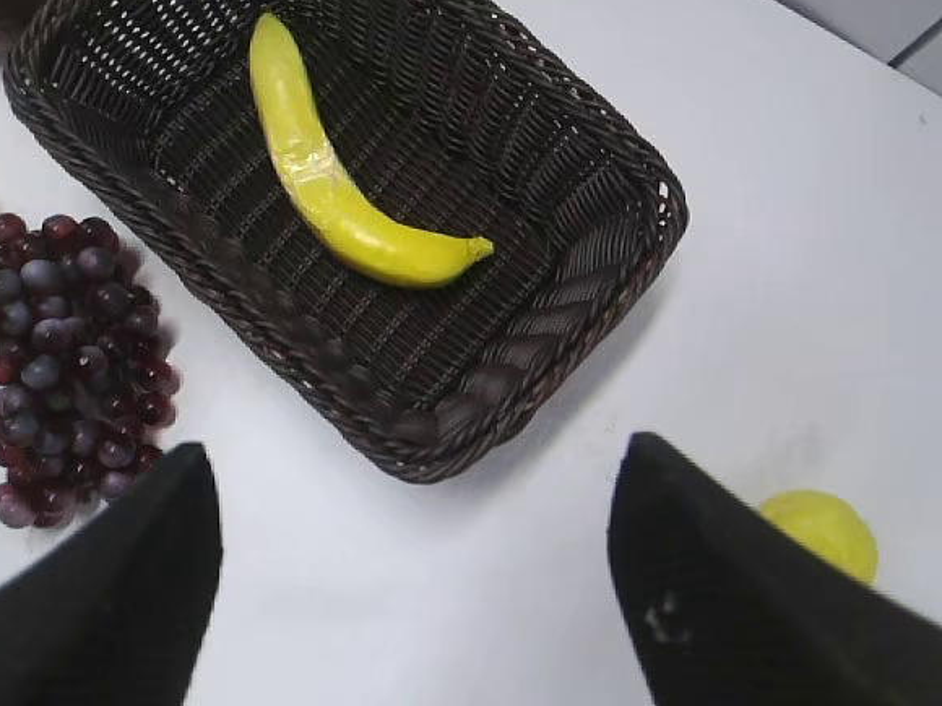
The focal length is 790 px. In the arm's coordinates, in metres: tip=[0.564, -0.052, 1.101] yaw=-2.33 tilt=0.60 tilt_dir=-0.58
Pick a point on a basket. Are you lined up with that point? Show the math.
Basket: pixel (585, 255)
Spot straight below the gripper: (476, 482)
Offset right in the image ≈ 0.056 m
Offset up in the image ≈ 0.111 m
Image right, in the arm's axes = (cos(yaw), sin(yaw)) = (cos(-2.33), sin(-2.33)) = (-0.688, -0.725)
Image up, in the arm's axes = (-sin(yaw), cos(yaw)) = (0.725, -0.688)
Move = offset right × image right + offset up × image up = 0.056 × (-0.688, -0.725) + 0.111 × (0.725, -0.688) = (0.042, -0.117) m
New position = tip + move = (0.564, -0.052) + (0.042, -0.117) = (0.606, -0.169) m
Distance to move = √(0.042² + (-0.117)²) = 0.124 m
Lined up (within 0.02 m)? 0.124 ≥ 0.02, so no
